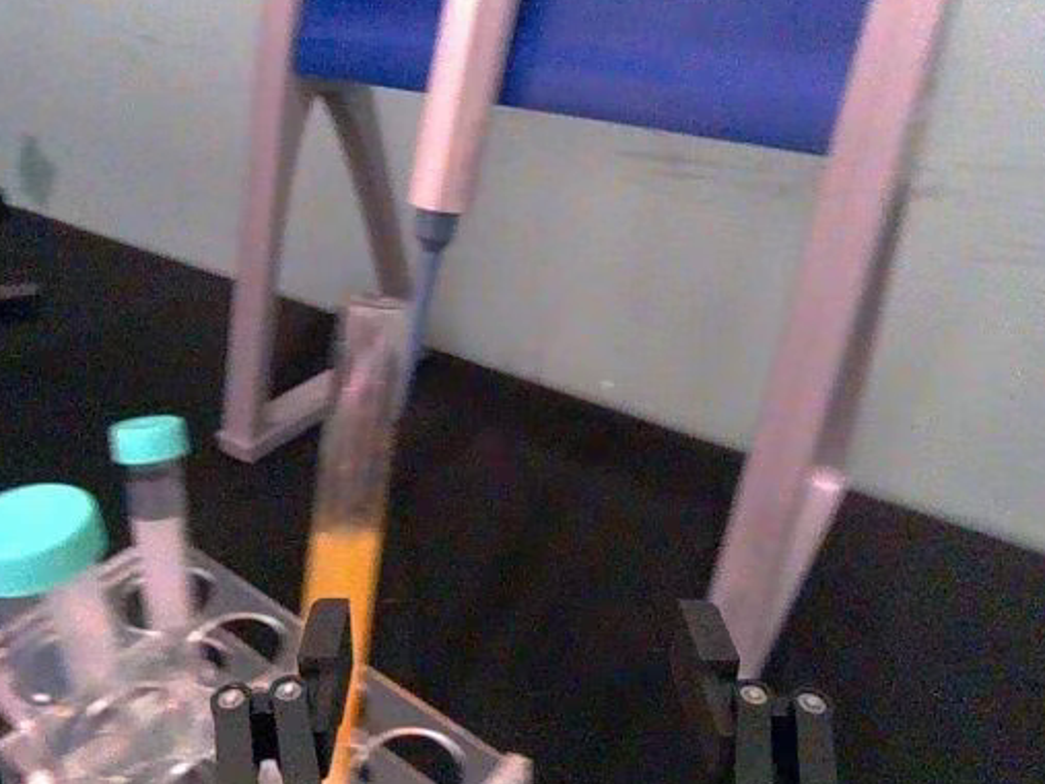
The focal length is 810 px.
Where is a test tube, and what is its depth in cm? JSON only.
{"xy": [149, 444], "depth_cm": 25.4}
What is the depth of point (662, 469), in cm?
45.6
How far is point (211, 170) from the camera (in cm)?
65.5
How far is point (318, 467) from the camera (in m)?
0.452
